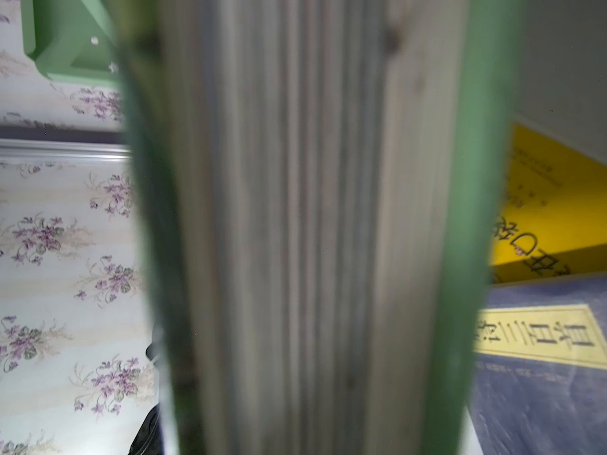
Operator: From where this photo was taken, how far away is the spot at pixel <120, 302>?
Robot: 67.9 cm.
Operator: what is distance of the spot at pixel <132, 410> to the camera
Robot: 63.6 cm.
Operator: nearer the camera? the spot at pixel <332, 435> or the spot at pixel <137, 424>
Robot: The spot at pixel <332, 435>.
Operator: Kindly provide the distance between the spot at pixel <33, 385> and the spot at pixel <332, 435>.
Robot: 86.7 cm.
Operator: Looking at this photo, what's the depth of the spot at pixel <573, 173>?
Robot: 13.5 cm.
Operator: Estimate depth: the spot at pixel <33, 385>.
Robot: 60.3 cm.
